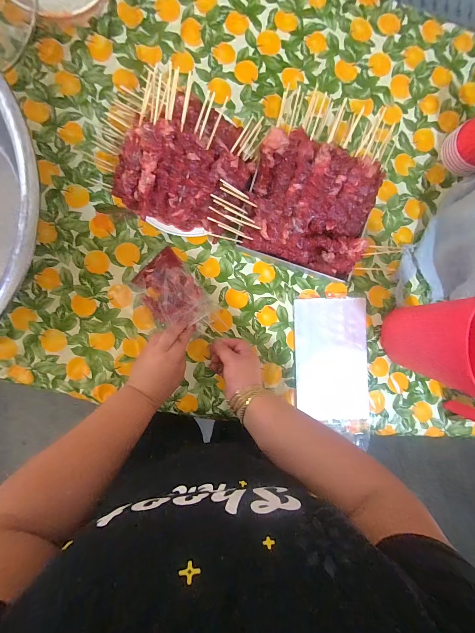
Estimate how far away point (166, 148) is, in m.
0.442
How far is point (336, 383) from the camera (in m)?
0.609
